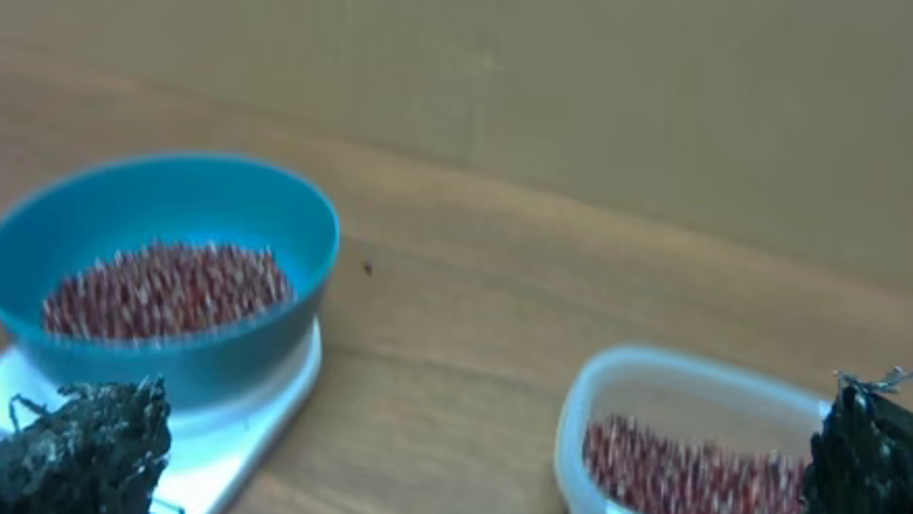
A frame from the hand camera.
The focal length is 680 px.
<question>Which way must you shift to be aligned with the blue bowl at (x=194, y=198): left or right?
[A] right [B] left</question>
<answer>[B]</answer>
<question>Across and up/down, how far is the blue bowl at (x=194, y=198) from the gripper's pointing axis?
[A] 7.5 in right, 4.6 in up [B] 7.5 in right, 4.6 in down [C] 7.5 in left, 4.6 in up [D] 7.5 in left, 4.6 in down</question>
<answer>[D]</answer>
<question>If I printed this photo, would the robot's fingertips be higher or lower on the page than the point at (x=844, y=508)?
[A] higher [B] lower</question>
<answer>[A]</answer>
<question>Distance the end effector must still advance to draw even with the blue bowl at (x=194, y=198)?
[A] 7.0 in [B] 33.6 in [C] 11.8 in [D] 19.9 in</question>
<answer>[C]</answer>
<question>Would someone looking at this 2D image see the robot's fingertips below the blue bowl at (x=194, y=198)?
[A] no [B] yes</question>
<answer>[B]</answer>
